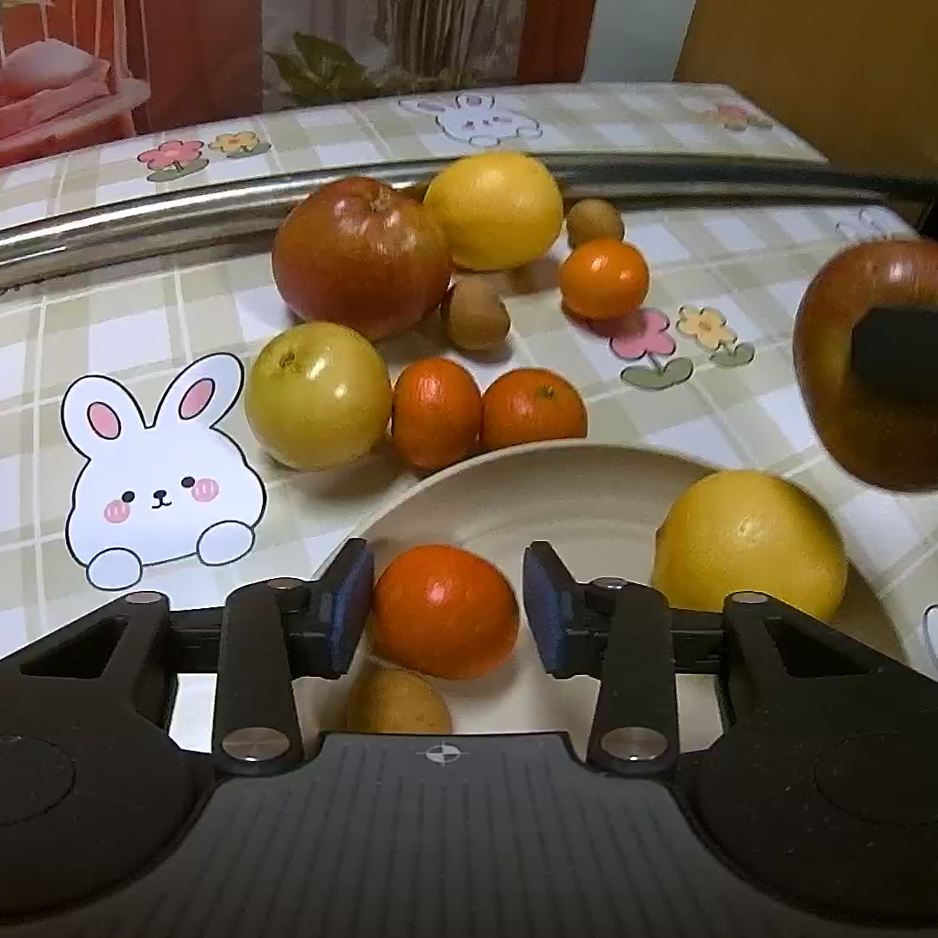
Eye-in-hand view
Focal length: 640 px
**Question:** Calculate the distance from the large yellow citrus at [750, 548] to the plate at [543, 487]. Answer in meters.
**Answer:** 0.068 m

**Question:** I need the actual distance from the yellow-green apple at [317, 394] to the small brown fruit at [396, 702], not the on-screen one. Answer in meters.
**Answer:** 0.091 m

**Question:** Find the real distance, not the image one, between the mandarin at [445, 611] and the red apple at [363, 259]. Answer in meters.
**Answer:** 0.130 m

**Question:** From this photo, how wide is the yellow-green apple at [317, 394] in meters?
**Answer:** 0.046 m

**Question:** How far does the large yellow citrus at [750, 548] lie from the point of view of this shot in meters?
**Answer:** 0.150 m

